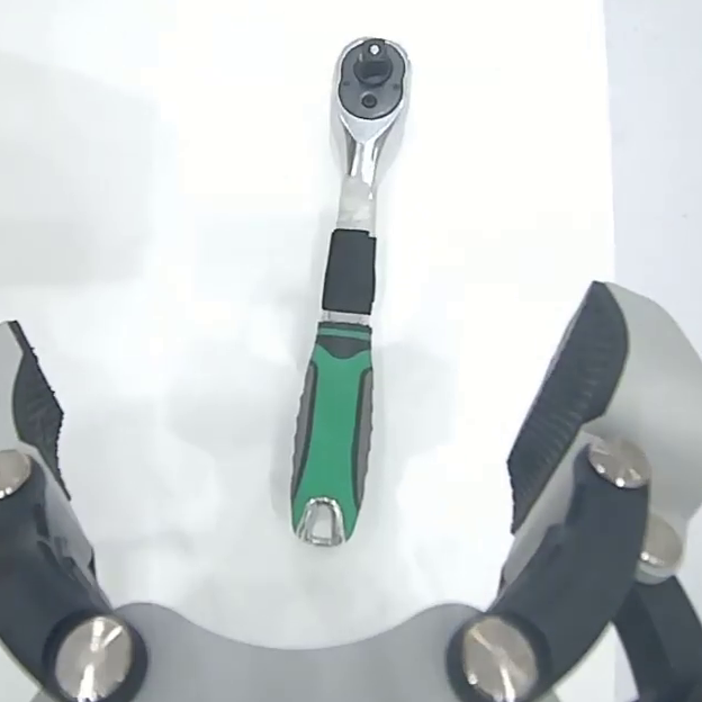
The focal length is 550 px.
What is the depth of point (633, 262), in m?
0.80
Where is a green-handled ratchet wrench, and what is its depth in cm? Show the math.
Position in the image: (370, 90)
Edge pixels: (321, 544), (377, 39)
Span in the image = √((377 - 321)² + (544 - 39)²) = 508 px
True span ≈ 20.2 cm
Distance = focal length × true span / span in the image = 550 × 20.2 / 508 = 21.9 cm
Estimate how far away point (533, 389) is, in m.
0.23
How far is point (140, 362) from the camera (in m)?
0.24
